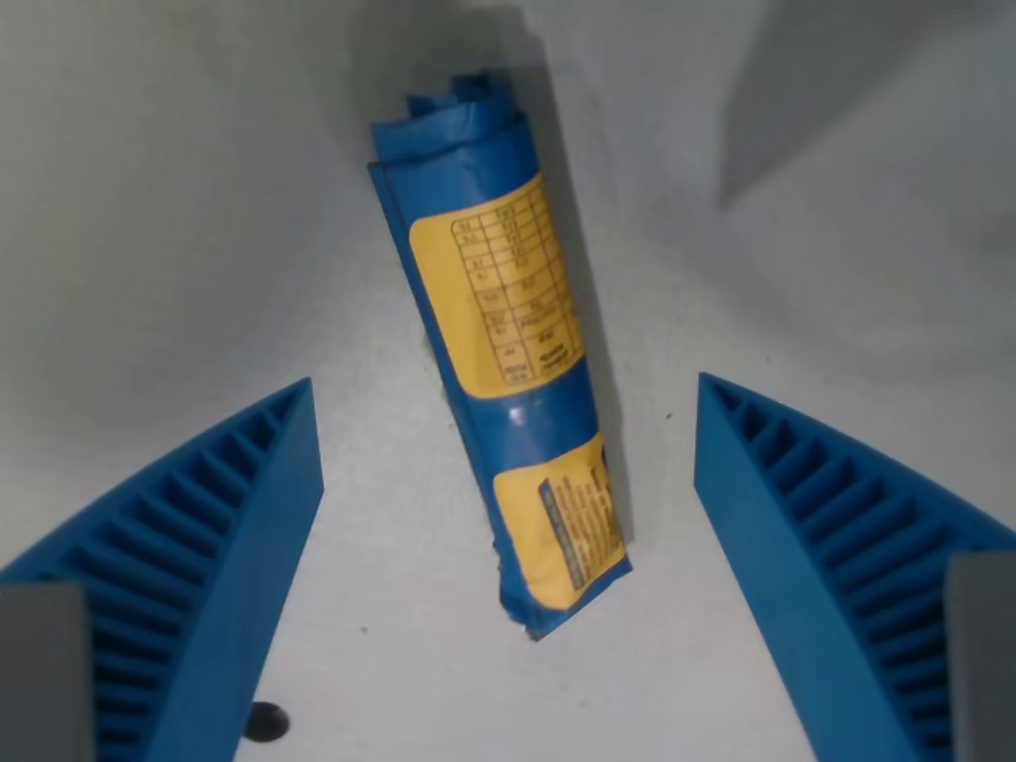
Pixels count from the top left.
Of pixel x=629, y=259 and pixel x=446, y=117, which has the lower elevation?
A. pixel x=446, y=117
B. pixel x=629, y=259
B

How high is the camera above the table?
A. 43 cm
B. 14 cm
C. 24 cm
C

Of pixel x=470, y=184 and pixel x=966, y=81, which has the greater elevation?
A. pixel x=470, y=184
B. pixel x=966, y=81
A

